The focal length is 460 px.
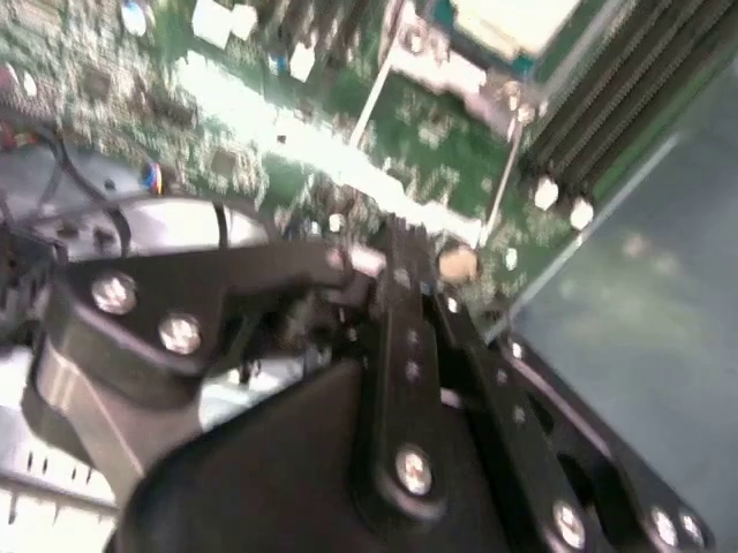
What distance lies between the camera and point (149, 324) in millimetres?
68

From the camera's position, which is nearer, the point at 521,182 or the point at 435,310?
the point at 435,310

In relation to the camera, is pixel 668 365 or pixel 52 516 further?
pixel 52 516

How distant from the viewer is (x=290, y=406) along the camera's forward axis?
0.070 metres

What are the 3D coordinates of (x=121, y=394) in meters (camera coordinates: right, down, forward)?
(-0.036, 0.018, 0.067)

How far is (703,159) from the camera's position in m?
0.175

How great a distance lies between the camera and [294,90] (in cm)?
18.9

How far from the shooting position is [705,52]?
0.177m

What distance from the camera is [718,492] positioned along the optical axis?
0.329 meters

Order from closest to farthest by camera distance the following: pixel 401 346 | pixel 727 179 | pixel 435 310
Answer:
pixel 401 346, pixel 435 310, pixel 727 179

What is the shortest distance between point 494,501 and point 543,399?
0.038m

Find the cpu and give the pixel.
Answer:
(513,15)

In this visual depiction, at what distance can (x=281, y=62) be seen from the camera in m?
0.173

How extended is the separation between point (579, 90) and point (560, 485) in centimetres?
16.7

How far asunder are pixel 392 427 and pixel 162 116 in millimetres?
183

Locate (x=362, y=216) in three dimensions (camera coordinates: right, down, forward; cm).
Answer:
(-0.2, -2.8, 22.2)

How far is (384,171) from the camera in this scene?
209mm

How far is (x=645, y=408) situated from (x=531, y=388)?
23.8 centimetres
